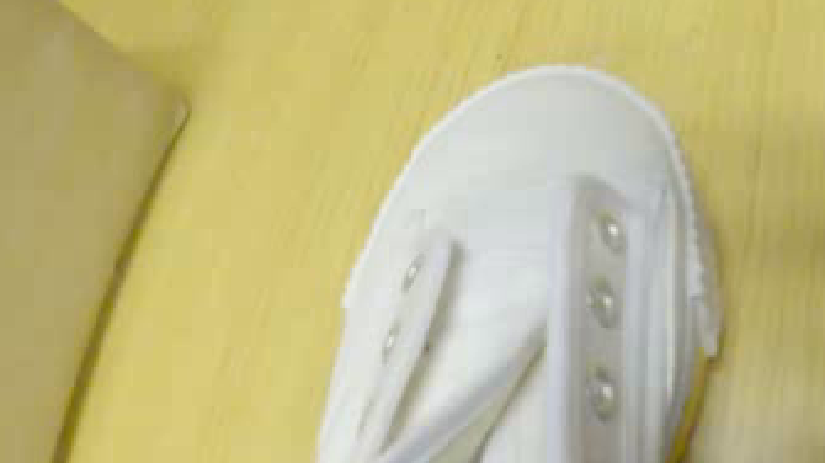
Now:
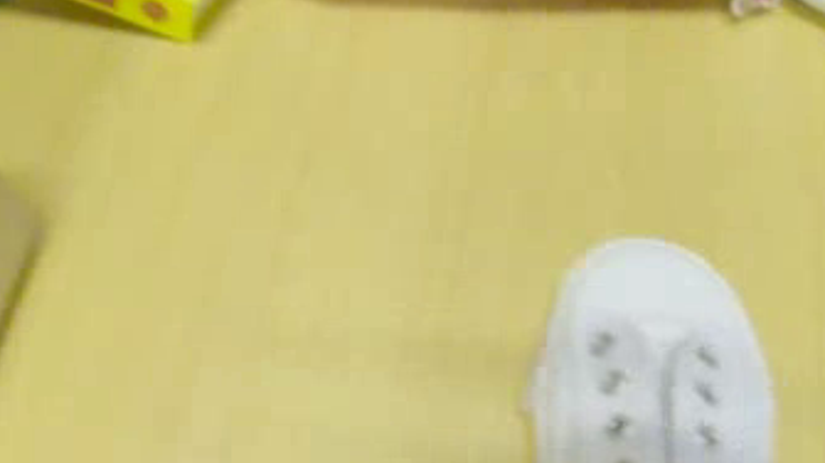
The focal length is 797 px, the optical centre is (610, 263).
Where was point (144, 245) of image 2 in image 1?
[312, 117]
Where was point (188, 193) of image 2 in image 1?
[376, 46]
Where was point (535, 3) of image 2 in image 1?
out of view
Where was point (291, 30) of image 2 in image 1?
out of view
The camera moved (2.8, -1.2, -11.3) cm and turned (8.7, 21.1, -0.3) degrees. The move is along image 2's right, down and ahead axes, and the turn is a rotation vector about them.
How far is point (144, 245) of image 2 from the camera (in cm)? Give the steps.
Same point in image 1: (312, 117)
Lens distortion: too large to triangulate
Depth ≈ 30.9 cm
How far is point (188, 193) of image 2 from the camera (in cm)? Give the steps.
Same point in image 1: (376, 46)
Lens distortion: too large to triangulate
Depth ≈ 33.1 cm
